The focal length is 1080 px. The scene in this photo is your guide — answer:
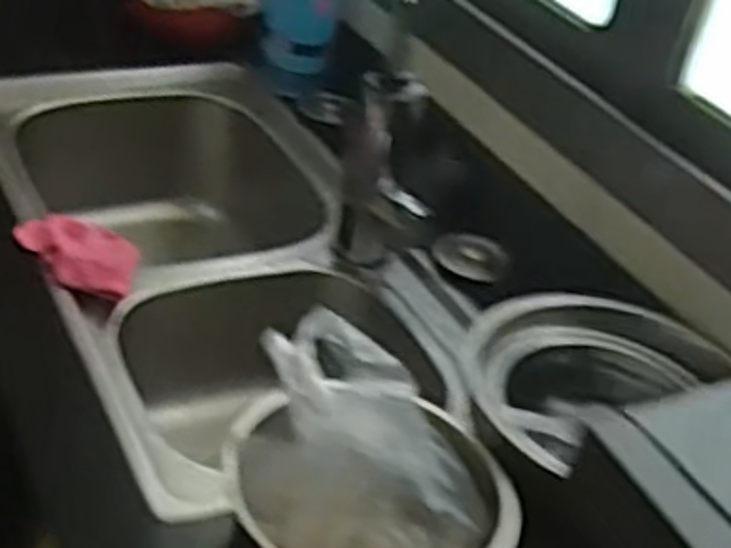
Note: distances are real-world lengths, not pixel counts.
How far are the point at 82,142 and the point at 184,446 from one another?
0.44 meters

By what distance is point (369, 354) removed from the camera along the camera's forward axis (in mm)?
772

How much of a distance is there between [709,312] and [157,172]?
2.288 ft

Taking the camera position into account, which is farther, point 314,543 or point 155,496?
point 155,496

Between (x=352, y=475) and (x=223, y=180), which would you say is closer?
(x=352, y=475)

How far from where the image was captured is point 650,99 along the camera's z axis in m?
1.07

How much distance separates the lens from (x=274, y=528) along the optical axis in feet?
2.56

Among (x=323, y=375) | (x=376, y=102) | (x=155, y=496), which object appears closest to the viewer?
(x=323, y=375)

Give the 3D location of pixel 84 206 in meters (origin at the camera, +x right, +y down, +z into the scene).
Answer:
(-0.352, -0.084, 1.325)

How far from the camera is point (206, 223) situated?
1.44 m

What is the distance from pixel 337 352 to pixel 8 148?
646 mm

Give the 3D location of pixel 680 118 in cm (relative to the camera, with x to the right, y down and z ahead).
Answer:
(28.9, -14.5, 105.8)

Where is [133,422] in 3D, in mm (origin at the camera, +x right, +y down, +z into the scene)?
(-201, 129, 923)

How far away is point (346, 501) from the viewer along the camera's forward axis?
2.486 feet

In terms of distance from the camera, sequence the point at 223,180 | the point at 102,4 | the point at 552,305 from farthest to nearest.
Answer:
the point at 102,4
the point at 223,180
the point at 552,305

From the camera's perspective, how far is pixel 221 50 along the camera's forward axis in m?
1.73

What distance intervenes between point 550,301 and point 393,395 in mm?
262

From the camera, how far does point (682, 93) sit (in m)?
1.04

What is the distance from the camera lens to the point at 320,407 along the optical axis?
725mm

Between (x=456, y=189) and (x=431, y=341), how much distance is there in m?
0.18

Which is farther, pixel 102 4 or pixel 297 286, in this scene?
pixel 102 4

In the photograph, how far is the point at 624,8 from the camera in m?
1.07

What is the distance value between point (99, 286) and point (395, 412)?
394 mm
